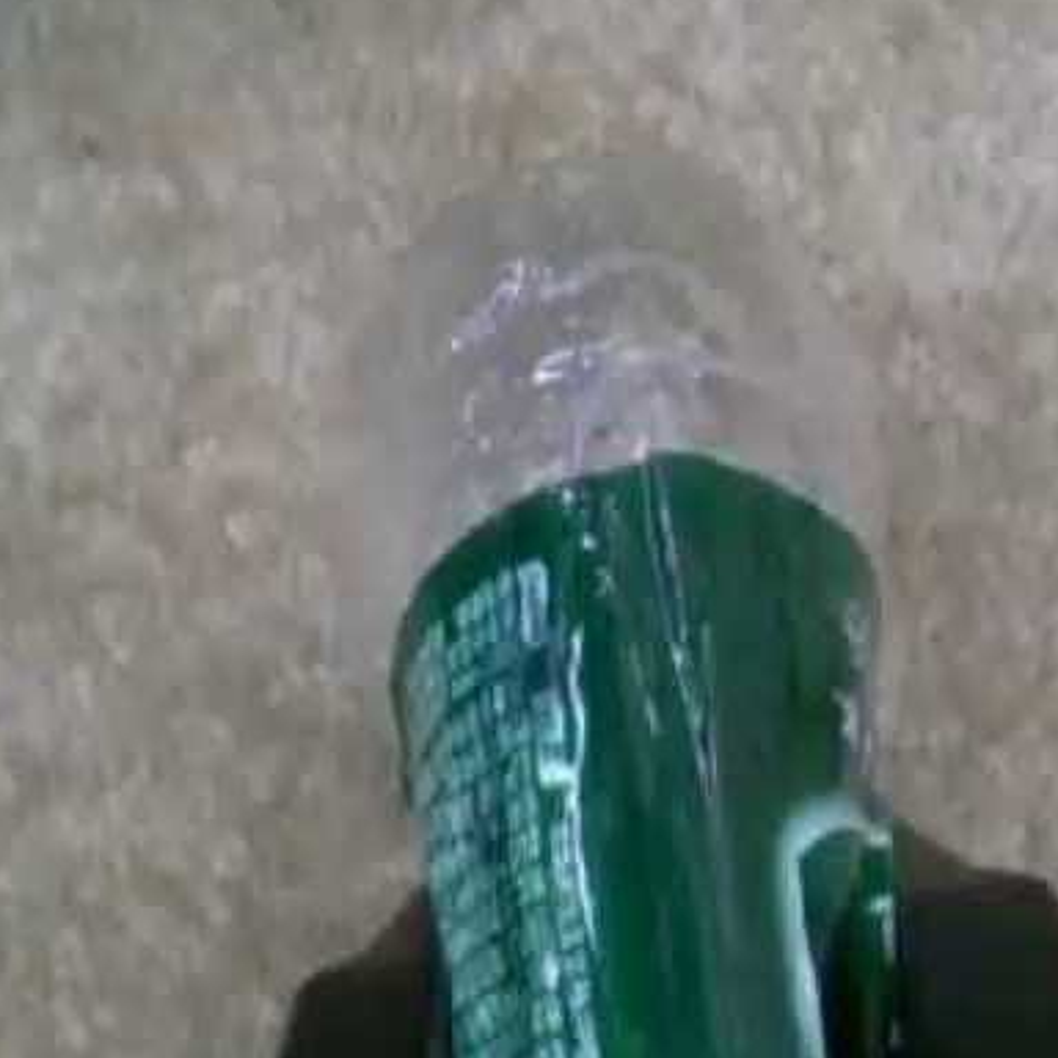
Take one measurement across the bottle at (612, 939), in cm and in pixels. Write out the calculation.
Real span: about 3.3 cm
Edges: (441, 953), (892, 917)
Apparent span = sqrt((892 - 441)^2 + (953 - 917)^2) = 452 px
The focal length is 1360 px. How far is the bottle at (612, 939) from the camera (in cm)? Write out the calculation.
Distance from the camera = focal length * real span / apparent span = 1360 * 3.3 / 452 = 9.9 cm
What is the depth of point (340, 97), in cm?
19.2
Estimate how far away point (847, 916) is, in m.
0.10
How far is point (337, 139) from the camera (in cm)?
18.9
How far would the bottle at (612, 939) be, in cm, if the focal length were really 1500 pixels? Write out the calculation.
Distance from the camera = focal length * real span / apparent span = 1500 * 3.3 / 452 = 11.0 cm
